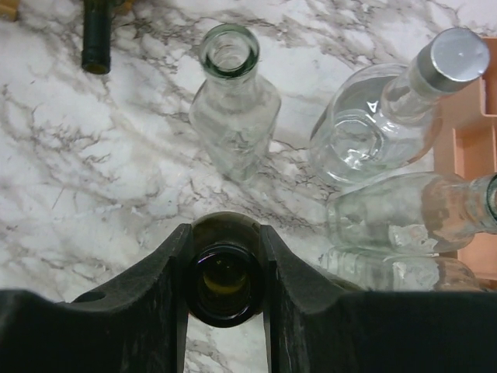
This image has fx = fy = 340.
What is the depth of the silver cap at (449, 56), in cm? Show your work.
Physical span ~ 3.1 cm
Edges: (434, 39), (472, 80)
Apparent span = sqrt((472 - 434)**2 + (80 - 39)**2) = 56 px
Distance = focal length * physical span / apparent span = 340 * 3.1 / 56 = 18.8 cm
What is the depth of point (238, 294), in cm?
12.5
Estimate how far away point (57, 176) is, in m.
0.419
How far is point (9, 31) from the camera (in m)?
0.444
